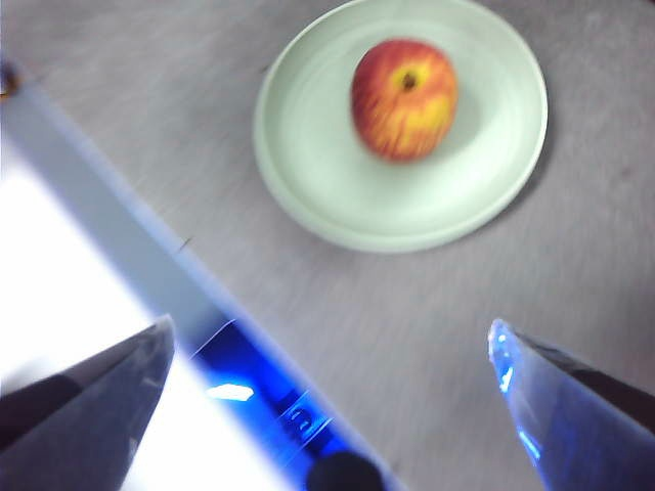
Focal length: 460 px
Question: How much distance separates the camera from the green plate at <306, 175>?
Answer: 34.9 cm

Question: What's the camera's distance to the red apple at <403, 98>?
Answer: 27.3 cm

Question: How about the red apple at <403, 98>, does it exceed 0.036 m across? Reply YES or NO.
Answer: YES

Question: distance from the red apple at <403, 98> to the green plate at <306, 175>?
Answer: 10.4 cm

